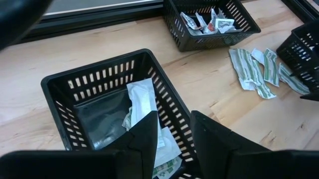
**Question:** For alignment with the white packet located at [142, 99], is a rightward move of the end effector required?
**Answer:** no

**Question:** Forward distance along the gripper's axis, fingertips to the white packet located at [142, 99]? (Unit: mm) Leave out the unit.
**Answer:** 80

